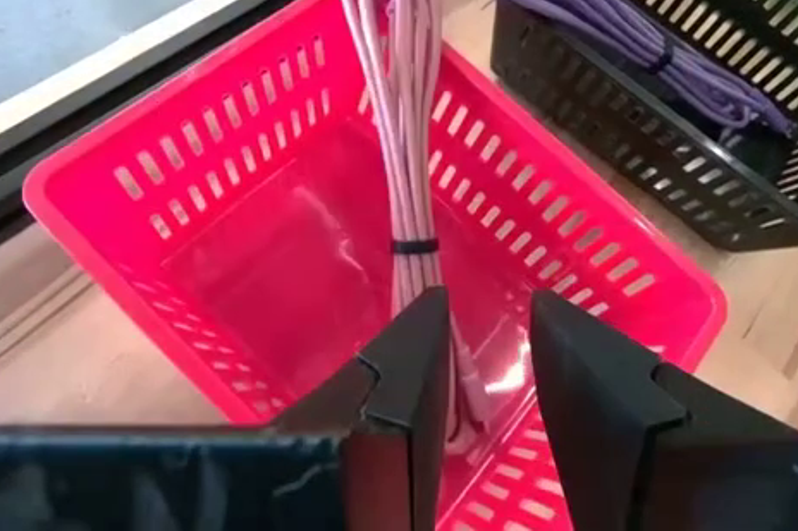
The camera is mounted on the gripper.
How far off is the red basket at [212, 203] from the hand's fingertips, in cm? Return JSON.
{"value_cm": 10.8}
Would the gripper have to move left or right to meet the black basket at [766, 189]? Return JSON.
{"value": "right"}
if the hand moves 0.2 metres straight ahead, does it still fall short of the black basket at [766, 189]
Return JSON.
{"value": false}
